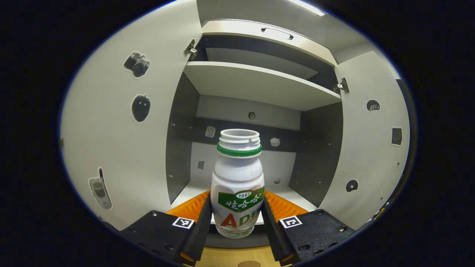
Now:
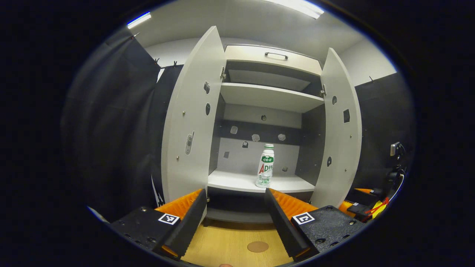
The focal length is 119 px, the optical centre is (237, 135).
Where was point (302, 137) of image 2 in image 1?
[301, 142]
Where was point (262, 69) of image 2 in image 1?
[256, 47]
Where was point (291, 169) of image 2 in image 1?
[284, 181]
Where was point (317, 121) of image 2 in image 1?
[326, 125]
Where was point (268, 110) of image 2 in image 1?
[259, 105]
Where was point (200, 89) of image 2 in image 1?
[116, 68]
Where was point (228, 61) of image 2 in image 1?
[205, 35]
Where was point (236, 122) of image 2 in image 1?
[214, 121]
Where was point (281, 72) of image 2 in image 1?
[283, 54]
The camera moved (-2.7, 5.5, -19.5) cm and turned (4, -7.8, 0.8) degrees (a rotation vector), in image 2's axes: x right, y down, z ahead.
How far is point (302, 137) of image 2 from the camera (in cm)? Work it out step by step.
Match in image 1: (301, 142)
Lens distortion: too large to triangulate
Estimated depth ≈ 66.1 cm
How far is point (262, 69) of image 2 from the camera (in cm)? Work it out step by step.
Match in image 1: (256, 47)
Lens distortion: too large to triangulate
Estimated depth ≈ 50.7 cm
